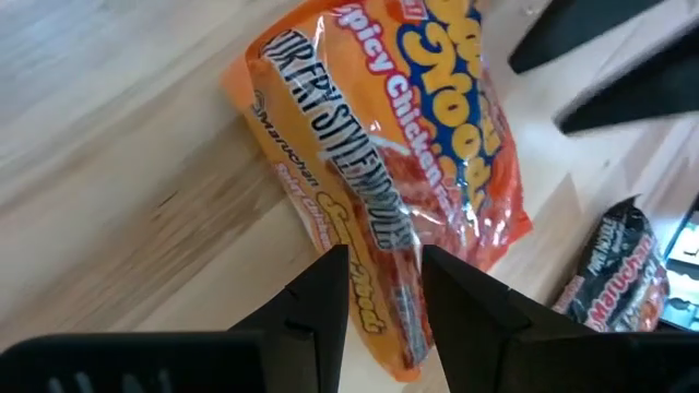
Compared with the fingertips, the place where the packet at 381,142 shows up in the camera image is higher.
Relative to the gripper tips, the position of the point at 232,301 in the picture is lower.
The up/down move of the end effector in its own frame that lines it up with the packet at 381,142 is 4 cm up.
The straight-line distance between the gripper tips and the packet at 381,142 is 4 cm.
